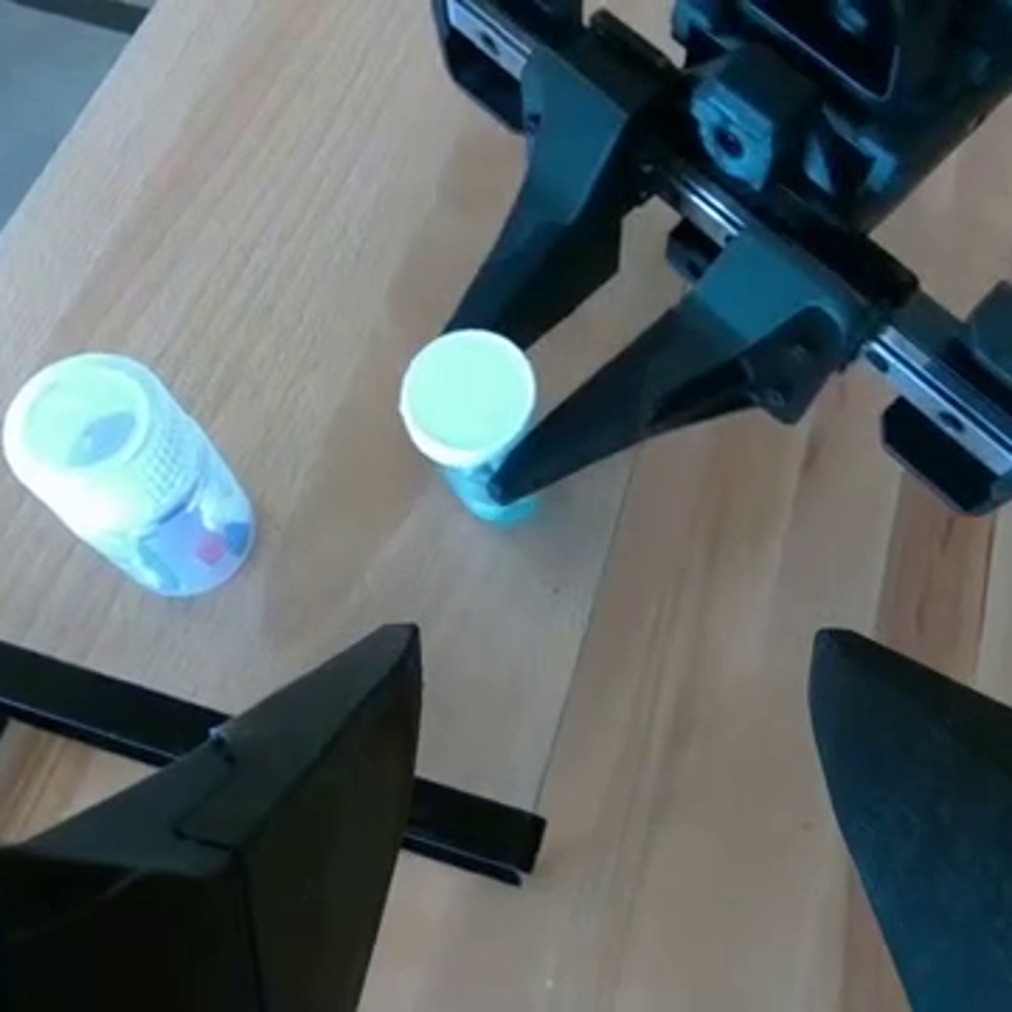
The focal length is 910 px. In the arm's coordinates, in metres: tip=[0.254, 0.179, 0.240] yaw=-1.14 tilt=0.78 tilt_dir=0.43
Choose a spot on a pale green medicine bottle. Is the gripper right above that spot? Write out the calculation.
Pale green medicine bottle: at (470, 417)
Going straight down, the gripper lands at: (578, 847)
Offset right in the picture ≈ -0.027 m
Offset up in the picture ≈ 0.065 m
Picture right, in the arm's axes = (cos(yaw), sin(yaw)) = (cos(-1.14), sin(-1.14)) = (0.418, -0.909)
Picture up, in the arm's axes = (-sin(yaw), cos(yaw)) = (0.909, 0.418)
Move = offset right × picture right + offset up × picture up = -0.027 × (0.418, -0.909) + 0.065 × (0.909, 0.418) = (0.048, 0.052) m
Target = tip + move = (0.254, 0.179) + (0.048, 0.052) = (0.302, 0.231) m
Length of the move = √(0.048² + 0.052²) = 0.071 m
Lined up (within 0.02 m)? 0.071 ≥ 0.02, so no
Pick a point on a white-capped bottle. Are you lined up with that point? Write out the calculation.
White-capped bottle: at (105, 470)
Going straight down, the gripper lands at: (578, 847)
Offset right in the picture ≈ -0.090 m
Offset up in the picture ≈ 0.046 m
Picture right, in the arm's axes = (cos(yaw), sin(yaw)) = (cos(-1.14), sin(-1.14)) = (0.418, -0.909)
Picture up, in the arm's axes = (-sin(yaw), cos(yaw)) = (0.909, 0.418)
Move = offset right × picture right + offset up × picture up = -0.090 × (0.418, -0.909) + 0.046 × (0.909, 0.418) = (0.004, 0.101) m
Target = tip + move = (0.254, 0.179) + (0.004, 0.101) = (0.258, 0.280) m
Length of the move = √(0.004² + 0.101²) = 0.101 m
Lined up (within 0.02 m)? 0.101 ≥ 0.02, so no
